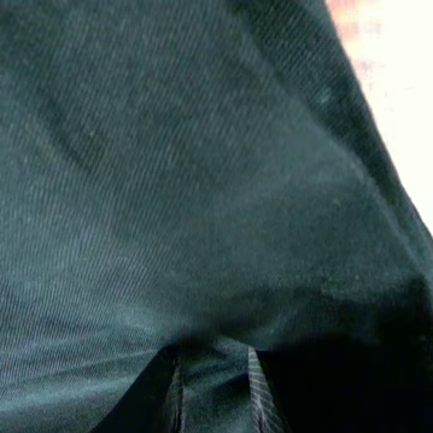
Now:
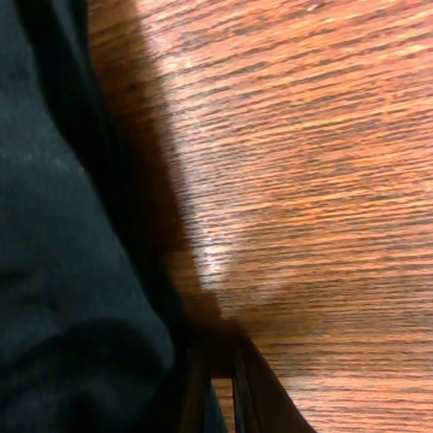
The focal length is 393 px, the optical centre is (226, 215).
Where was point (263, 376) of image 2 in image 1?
on the gripper
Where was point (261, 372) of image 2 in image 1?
on the gripper
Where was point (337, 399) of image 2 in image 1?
out of view
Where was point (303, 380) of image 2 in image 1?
out of view
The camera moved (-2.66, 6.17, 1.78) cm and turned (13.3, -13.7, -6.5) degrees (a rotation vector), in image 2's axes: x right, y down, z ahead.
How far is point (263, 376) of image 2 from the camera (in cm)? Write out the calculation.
Same point in image 1: it moves with the camera, so can't triangulate
Estimated depth ≈ 7.2 cm
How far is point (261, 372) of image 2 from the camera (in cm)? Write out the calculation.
Same point in image 1: it moves with the camera, so can't triangulate
Estimated depth ≈ 7.4 cm
